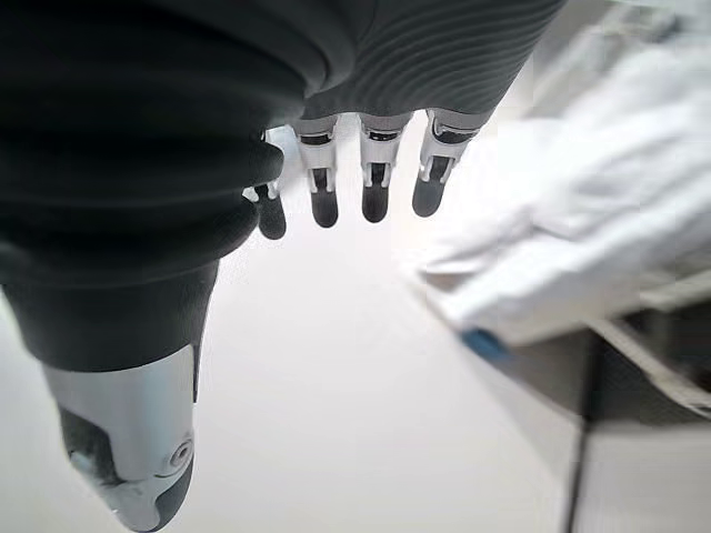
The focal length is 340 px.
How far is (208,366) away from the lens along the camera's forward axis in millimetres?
707

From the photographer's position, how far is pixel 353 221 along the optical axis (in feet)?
3.143
